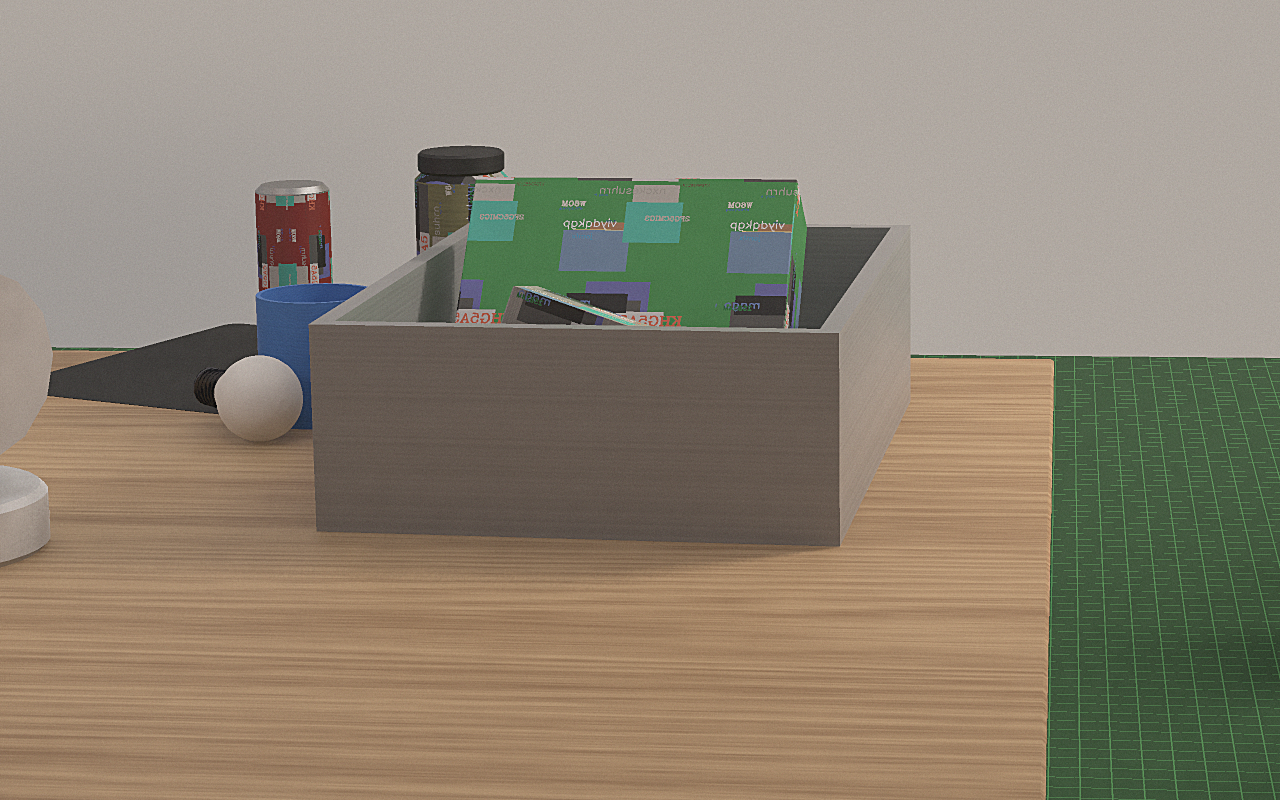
Operator: Tell me whether the bulb at (253, 396) is closer to the camera than point (216, 349). True or false?
Robot: true
Operator: depth from camera for point (1248, 655)
Reply in plain English.
Robot: By my estimate, point (1248, 655) is 4.43 m from the camera.
Operator: What depth would a depth sensor at the camera report for point (833, 236)? Reply in plain English.
Robot: The picture puts point (833, 236) at a depth of 2.11 m.
